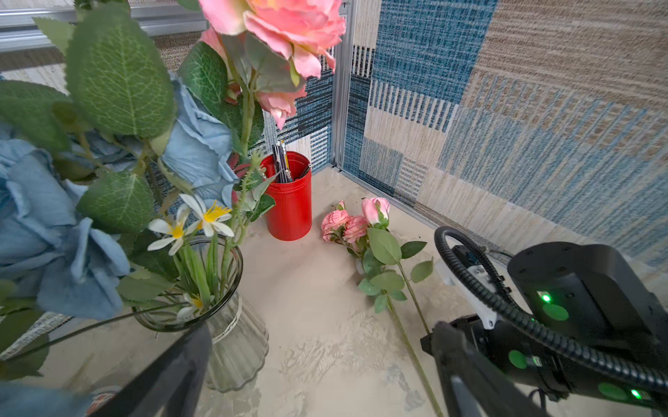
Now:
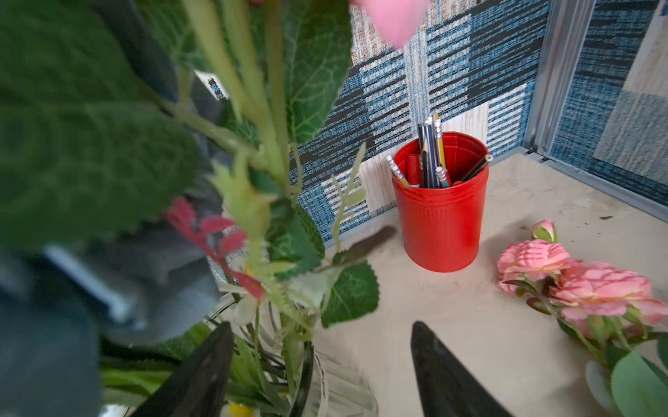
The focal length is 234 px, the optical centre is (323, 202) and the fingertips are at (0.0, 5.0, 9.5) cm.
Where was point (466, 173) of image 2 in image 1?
[300, 175]
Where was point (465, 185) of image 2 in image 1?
[300, 180]
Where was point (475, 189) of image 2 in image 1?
[305, 183]
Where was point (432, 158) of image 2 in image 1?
[282, 165]
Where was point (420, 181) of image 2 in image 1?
[276, 179]
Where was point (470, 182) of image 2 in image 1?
[302, 179]
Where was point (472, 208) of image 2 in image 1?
[305, 196]
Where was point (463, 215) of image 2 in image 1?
[300, 200]
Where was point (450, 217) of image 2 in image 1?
[293, 201]
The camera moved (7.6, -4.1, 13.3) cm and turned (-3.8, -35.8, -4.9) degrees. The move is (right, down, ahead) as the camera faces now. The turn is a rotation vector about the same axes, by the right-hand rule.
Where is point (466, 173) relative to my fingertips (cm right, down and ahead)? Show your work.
Match in image 1: (300, 175)
Lens distortion: small, but non-square pixels can throw off triangulation
Estimated depth ≈ 27.4 cm
Right of the camera ≈ 16.9 cm
Down from the camera ≈ -3.1 cm
Offset = (right, down, depth) - fingertips = (16.9, -3.1, 27.4) - (0.0, 5.0, 9.5) = (16.9, -8.1, 17.9) cm
If I closed now, would that point be between the fingertips? no
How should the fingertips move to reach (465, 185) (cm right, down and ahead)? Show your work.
Match in image 1: (300, 180)
Lens distortion: small, but non-square pixels can throw off triangulation
Estimated depth ≈ 24.6 cm
Right of the camera = (x - centre x) · depth / focal length = (465 - 323) · 24.6 / 234 = 14.9 cm
Down from the camera = (y - centre y) · depth / focal length = (185 - 202) · 24.6 / 234 = -1.8 cm
Offset = (right, down, depth) - fingertips = (14.9, -1.8, 24.6) - (0.0, 5.0, 9.5) = (14.9, -6.8, 15.1) cm
If I closed now, would that point be between the fingertips? no
